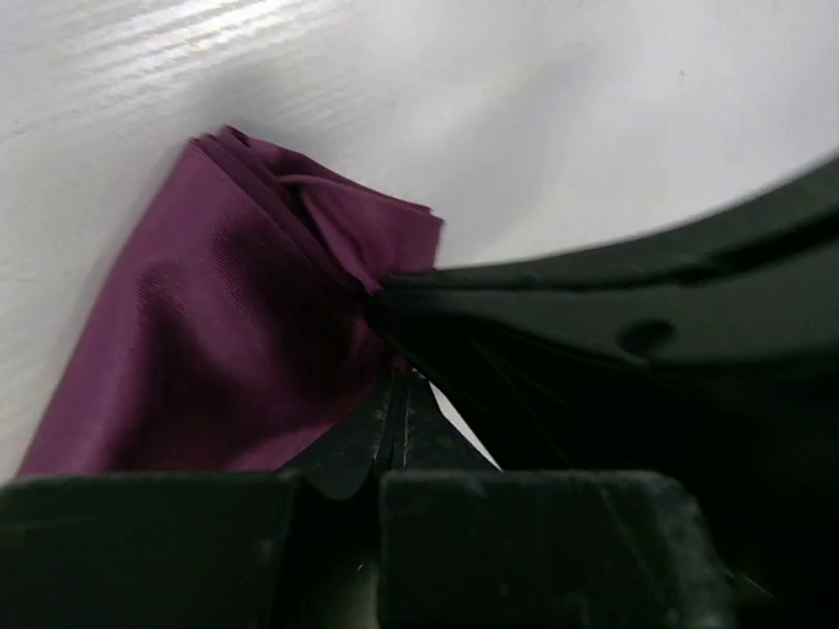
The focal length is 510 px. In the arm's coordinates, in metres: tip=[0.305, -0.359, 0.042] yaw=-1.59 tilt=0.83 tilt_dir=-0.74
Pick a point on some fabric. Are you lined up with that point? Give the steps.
Fabric: pixel (228, 346)
Spot straight below the gripper: (403, 377)
Offset right in the picture ≈ -0.042 m
Offset up in the picture ≈ 0.013 m
Picture right, in the arm's axes = (cos(yaw), sin(yaw)) = (cos(-1.59), sin(-1.59)) = (-0.019, -1.000)
Picture up, in the arm's axes = (-sin(yaw), cos(yaw)) = (1.000, -0.019)
Move = offset right × picture right + offset up × picture up = -0.042 × (-0.019, -1.000) + 0.013 × (1.000, -0.019) = (0.014, 0.042) m
Goal = tip + move = (0.305, -0.359) + (0.014, 0.042) = (0.319, -0.317) m
Distance to move = √(0.014² + 0.042²) = 0.044 m
Lined up (within 0.02 m)? 0.044 ≥ 0.02, so no
